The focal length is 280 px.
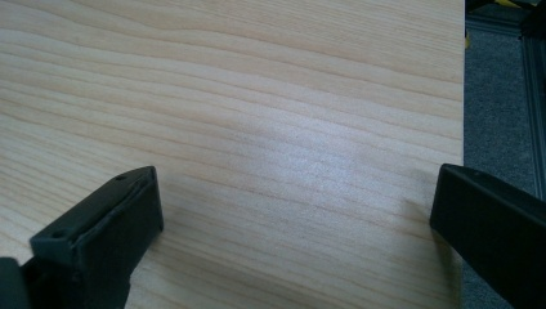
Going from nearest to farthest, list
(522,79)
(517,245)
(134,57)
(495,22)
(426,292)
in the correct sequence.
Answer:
(517,245) → (426,292) → (134,57) → (522,79) → (495,22)

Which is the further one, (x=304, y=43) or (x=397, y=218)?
(x=304, y=43)

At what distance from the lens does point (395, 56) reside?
134 millimetres

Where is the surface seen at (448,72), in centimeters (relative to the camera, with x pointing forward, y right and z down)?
(12.9, 8.2, -3.8)

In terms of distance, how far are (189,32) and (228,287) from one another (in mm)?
119

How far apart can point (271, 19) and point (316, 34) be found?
2.5 cm

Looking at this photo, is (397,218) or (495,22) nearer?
(397,218)

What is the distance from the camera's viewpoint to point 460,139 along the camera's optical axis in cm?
11.4

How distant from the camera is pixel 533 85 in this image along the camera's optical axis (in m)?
1.00

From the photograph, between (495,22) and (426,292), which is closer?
(426,292)

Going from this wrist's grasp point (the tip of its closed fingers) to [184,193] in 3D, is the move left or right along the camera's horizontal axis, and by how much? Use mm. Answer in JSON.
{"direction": "left", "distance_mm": 42}

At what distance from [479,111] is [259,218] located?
1123mm

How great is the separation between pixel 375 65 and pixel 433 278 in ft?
0.30

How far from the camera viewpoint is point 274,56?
0.13m

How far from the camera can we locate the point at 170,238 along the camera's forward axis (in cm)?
9.8

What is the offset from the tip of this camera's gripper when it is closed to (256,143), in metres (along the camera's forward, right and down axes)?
(0.001, -0.015, -0.011)

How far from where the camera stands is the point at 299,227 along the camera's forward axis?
0.10 meters

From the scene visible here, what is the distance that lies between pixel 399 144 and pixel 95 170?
12.1 cm

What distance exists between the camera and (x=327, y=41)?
0.14m

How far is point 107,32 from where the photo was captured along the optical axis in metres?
0.14

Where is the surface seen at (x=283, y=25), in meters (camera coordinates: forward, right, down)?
(0.143, 0.006, -0.066)

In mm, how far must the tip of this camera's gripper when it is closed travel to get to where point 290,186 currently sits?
9

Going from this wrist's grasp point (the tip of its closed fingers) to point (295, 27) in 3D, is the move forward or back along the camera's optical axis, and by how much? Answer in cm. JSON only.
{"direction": "forward", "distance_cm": 3.0}

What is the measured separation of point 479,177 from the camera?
7.4cm

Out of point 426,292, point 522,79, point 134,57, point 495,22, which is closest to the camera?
point 426,292

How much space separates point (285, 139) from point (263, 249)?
43 mm

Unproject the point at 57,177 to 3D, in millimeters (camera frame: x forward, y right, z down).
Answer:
(108, -83, 9)
